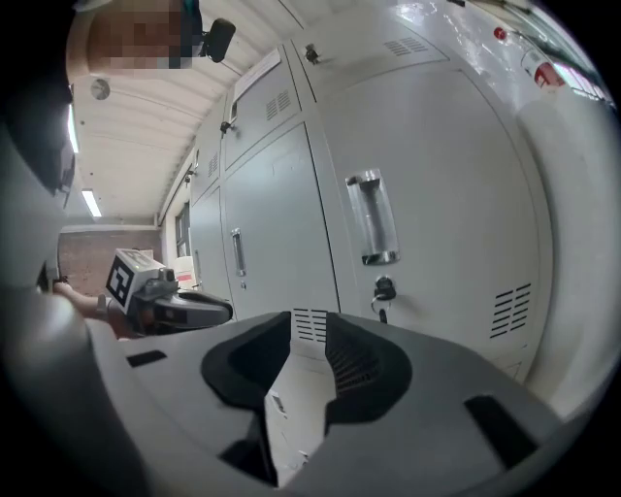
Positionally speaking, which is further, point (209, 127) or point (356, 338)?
point (209, 127)

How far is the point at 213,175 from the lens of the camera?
0.39m

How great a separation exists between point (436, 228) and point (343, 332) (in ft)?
0.47

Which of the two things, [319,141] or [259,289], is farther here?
[259,289]

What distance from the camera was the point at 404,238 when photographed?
0.479 feet

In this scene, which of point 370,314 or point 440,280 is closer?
point 440,280

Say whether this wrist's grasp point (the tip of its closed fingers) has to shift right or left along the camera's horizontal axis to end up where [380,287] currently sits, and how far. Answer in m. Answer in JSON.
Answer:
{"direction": "right", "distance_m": 0.088}

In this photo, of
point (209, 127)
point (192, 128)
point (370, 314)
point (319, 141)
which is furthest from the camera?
point (192, 128)

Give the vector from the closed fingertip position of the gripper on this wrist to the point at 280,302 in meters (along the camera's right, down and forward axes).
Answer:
(-0.047, 0.054, 0.152)

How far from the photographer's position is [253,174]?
0.28 meters

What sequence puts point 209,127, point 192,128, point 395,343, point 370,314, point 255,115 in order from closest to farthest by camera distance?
point 395,343
point 370,314
point 255,115
point 209,127
point 192,128

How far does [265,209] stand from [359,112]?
227 millimetres

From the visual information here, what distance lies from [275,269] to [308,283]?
2.85 inches

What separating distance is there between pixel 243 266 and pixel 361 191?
28.2 cm

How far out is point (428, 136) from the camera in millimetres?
123

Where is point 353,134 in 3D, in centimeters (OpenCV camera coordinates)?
(6.1, -15.3, 17.1)

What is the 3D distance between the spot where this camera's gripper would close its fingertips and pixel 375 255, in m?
0.11

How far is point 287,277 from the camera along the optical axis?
24.8 centimetres

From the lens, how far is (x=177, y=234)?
9.404 ft

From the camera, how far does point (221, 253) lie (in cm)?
36.3

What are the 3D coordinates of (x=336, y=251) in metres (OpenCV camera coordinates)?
(0.037, 0.010, 0.201)

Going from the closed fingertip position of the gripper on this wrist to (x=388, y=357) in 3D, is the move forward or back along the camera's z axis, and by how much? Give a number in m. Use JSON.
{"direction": "back", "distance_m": 0.051}

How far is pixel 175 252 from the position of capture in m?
2.79

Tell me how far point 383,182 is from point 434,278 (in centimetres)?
12.3

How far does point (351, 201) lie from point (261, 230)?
180 mm

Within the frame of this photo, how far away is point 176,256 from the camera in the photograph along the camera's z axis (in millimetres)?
2792

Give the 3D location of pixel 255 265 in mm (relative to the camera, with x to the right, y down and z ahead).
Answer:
(-112, 43, 290)
